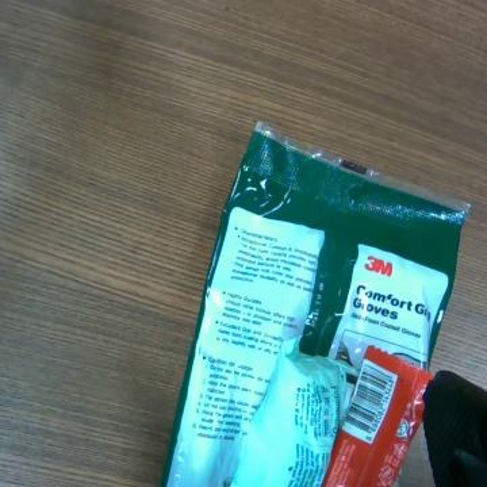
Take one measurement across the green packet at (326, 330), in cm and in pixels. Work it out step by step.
Real span: about 12.8 cm
Edges: (203, 301), (431, 355)
Apparent span = sqrt((431 - 203)^2 + (355 - 301)^2) = 234 px
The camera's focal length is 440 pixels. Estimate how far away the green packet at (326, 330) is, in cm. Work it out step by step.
Depth = focal length * real span / apparent span = 440 * 12.8 / 234 = 24.1 cm
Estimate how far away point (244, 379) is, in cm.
21.8
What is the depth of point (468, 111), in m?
0.271
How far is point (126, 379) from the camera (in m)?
0.223
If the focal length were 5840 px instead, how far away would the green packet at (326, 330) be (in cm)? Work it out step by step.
Depth = focal length * real span / apparent span = 5840 * 12.8 / 234 = 319.5 cm
